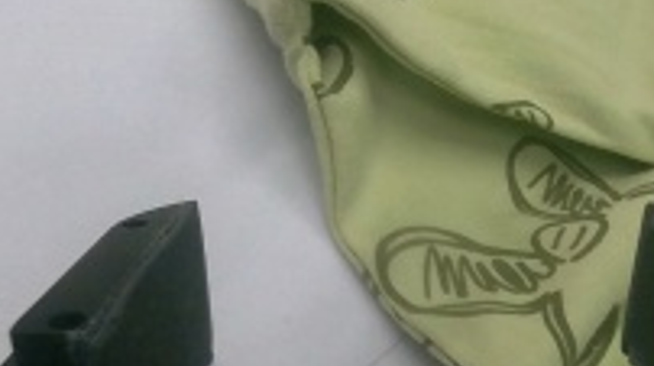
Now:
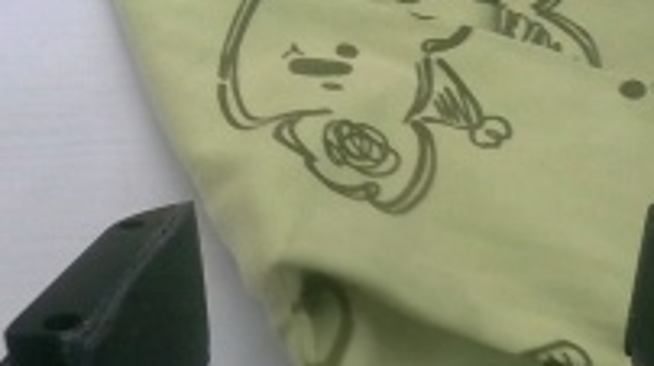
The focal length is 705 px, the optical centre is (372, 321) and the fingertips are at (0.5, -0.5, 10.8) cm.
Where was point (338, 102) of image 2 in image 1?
out of view
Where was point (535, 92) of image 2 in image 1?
out of view
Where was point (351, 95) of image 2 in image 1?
out of view
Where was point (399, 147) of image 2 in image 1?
out of view
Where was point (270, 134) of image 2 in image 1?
out of view
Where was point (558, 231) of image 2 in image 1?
[532, 26]
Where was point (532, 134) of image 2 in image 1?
out of view
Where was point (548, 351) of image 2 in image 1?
[517, 107]
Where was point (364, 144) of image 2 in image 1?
out of view
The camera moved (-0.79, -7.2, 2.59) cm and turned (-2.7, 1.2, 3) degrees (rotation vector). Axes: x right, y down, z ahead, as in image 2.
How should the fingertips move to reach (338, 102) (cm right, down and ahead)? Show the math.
Same point in image 1: out of view, so can't triangulate
Depth ~ 16.3 cm
Right of the camera = (x - centre x) * depth / focal length = (338 - 372) * 16.3 / 705 = -0.8 cm
Down from the camera = (y - centre y) * depth / focal length = (102 - 321) * 16.3 / 705 = -5.1 cm
From the fingertips = (right, down, depth) - fingertips = (-0.8, -5.1, 16.3) - (0.5, -0.5, 10.8) = (-1.3, -4.6, 5.5) cm
Would closing now pinch that exact spot? no
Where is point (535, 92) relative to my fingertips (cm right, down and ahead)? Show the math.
Same point in image 1: out of view, so can't triangulate
Depth ~ 18.5 cm
Right of the camera = (x - centre x) * depth / focal length = (535 - 372) * 18.5 / 705 = 4.3 cm
Down from the camera = (y - centre y) * depth / focal length = (92 - 321) * 18.5 / 705 = -6.0 cm
From the fingertips = (right, down, depth) - fingertips = (4.3, -6.0, 18.5) - (0.5, -0.5, 10.8) = (3.8, -5.5, 7.7) cm
Would closing now pinch that exact spot? no
